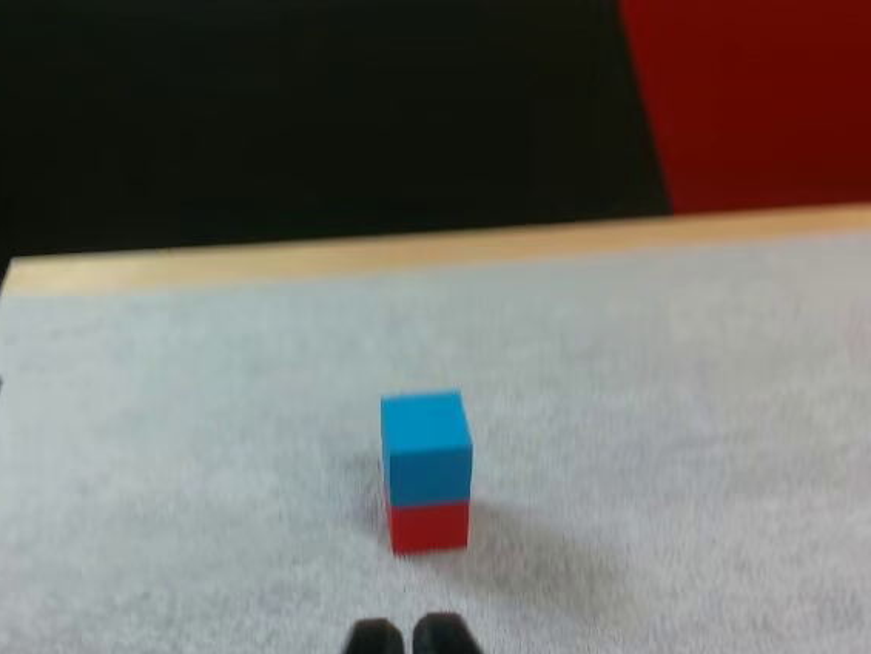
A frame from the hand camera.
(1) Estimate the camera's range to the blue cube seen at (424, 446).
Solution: 42 cm
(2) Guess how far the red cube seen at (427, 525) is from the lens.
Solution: 46 cm
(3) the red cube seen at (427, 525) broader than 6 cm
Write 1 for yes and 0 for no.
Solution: 0
